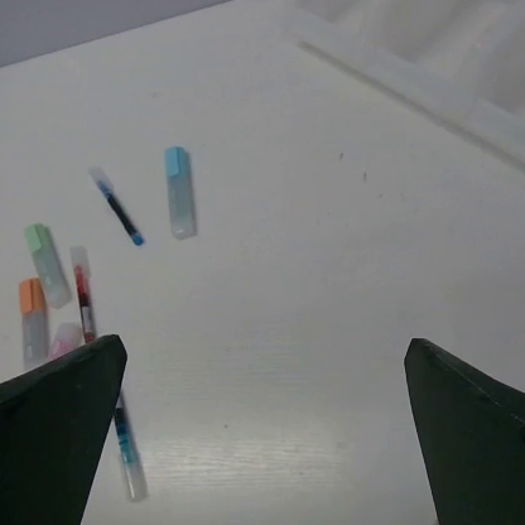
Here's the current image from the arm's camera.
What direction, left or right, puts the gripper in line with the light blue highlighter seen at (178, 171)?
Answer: left
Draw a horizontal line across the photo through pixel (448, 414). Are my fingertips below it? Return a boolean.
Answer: false
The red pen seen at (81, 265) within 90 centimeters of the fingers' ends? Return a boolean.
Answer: true
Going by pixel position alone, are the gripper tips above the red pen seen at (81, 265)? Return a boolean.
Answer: false
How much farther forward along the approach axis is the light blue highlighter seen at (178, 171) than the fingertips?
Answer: 36.6 centimeters
